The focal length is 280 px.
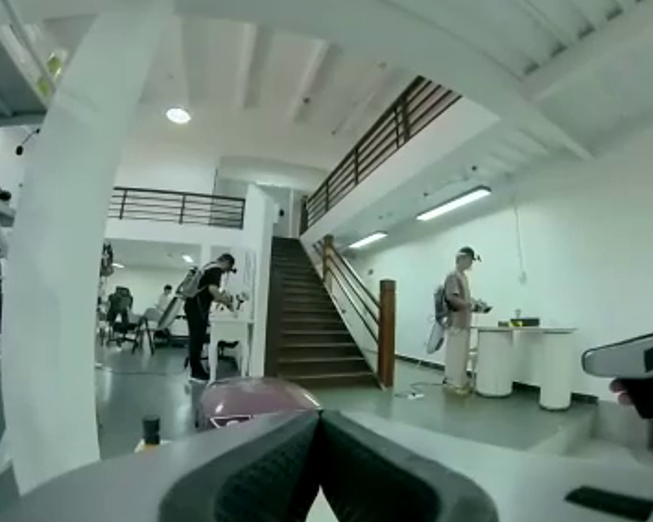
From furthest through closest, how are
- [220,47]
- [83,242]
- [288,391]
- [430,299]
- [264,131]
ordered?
[264,131]
[220,47]
[430,299]
[83,242]
[288,391]

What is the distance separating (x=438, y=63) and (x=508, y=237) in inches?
94.03

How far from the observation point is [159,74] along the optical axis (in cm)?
545.1

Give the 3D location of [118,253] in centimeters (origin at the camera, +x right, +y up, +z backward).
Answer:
(-511.9, 24.2, -587.0)

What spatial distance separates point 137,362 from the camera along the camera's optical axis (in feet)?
11.27

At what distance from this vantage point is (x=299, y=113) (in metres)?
7.25

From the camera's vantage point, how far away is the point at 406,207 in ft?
14.35

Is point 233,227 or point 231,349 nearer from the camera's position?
point 231,349

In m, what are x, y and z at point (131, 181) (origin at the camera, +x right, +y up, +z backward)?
(-4.867, 2.070, -5.997)

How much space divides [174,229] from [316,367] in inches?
200.45

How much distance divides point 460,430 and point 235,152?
25.411ft

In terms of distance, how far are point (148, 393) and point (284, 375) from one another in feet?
4.79

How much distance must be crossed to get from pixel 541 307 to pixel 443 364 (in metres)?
1.72

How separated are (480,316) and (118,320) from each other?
6164 mm

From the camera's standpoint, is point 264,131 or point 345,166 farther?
point 264,131

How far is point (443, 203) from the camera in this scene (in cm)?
336.5

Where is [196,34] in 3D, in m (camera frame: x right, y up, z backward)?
(-2.649, 4.823, -4.606)

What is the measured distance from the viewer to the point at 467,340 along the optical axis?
2.86 m

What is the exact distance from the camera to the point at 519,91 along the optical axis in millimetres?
1647

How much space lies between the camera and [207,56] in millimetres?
5243

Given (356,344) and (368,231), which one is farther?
(368,231)

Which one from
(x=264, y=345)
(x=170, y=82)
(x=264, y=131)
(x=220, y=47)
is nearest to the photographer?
(x=264, y=345)

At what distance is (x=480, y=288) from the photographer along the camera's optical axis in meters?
3.38
